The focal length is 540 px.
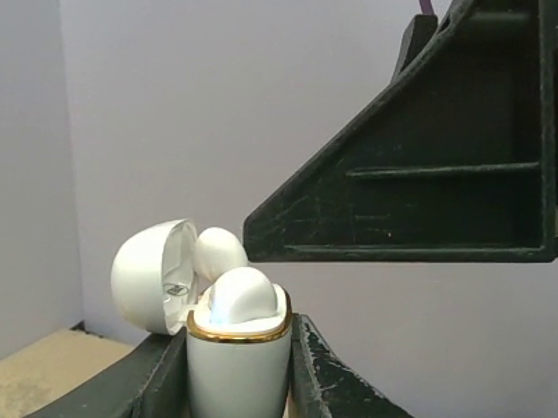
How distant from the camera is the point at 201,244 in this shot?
0.463 ft

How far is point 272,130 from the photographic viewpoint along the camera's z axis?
0.718 meters

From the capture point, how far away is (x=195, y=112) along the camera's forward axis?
2.489ft

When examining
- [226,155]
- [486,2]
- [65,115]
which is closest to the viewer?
[486,2]

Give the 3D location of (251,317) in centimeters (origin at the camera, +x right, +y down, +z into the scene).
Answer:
(-0.6, 2.3, 11.2)

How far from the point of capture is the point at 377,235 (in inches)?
5.92

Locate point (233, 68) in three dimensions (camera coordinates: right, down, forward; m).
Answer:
(-0.060, -0.184, 0.721)

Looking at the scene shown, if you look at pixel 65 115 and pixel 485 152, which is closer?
pixel 485 152

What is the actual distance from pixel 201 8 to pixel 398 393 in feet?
1.900

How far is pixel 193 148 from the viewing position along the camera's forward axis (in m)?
0.774

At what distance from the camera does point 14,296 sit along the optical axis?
79.1 centimetres

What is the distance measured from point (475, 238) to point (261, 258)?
0.059m

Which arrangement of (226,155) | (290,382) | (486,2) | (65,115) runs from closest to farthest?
(290,382) < (486,2) < (226,155) < (65,115)

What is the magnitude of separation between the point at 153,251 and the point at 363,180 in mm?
65

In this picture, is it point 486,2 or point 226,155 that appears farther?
point 226,155

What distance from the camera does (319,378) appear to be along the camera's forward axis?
0.096 meters

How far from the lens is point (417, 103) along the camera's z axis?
0.150 metres

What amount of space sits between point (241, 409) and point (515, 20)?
0.118 metres

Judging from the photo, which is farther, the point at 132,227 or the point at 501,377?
the point at 132,227

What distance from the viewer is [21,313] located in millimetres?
805

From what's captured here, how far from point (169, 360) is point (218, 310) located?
15 millimetres

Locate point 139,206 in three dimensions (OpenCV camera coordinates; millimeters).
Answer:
(-217, -2, 837)
